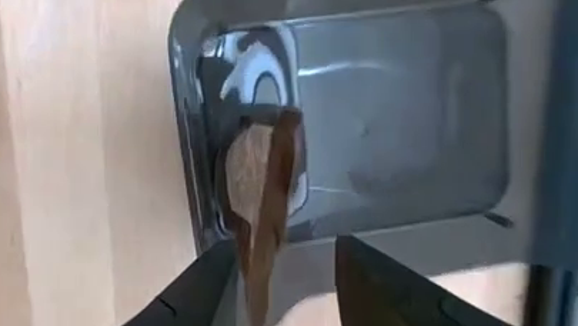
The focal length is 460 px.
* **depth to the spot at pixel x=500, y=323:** 70 millimeters.
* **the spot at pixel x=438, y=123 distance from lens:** 275 millimeters.
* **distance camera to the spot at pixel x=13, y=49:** 220 millimeters.
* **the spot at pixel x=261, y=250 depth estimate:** 139 millimeters.
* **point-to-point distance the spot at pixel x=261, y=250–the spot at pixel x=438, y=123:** 171 millimeters.
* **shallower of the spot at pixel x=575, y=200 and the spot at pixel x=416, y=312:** The spot at pixel x=416, y=312.
